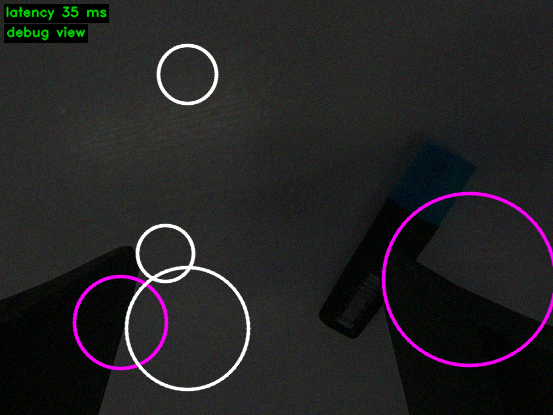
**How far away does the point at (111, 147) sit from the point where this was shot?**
about 224 millimetres

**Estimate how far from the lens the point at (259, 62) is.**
about 205 millimetres

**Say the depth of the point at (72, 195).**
about 233 millimetres

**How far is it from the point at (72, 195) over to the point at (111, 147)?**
about 36 millimetres

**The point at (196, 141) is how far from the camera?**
about 217 millimetres

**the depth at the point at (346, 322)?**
about 220 millimetres

